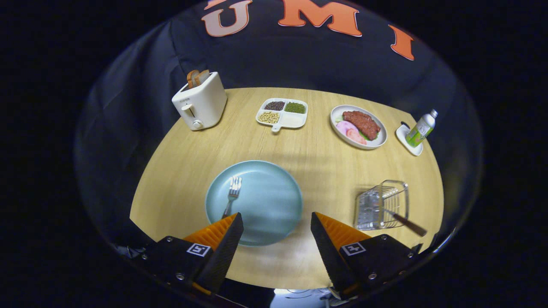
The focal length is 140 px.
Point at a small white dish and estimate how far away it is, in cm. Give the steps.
Location: (292, 120)
Edge pixels: (256, 113), (307, 117)
Span in pixels = sqrt((307 - 256)**2 + (117 - 113)**2) = 51 px
Physical span ~ 16.2 cm
Distance = focal length * physical span / span in pixels = 140 * 16.2 / 51 = 44.5 cm
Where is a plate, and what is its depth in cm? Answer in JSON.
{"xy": [269, 201], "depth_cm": 27.9}
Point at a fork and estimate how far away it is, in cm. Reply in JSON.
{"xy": [234, 180], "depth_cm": 30.5}
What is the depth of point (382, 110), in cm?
46.4
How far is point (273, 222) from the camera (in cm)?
25.1
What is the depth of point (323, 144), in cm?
36.6
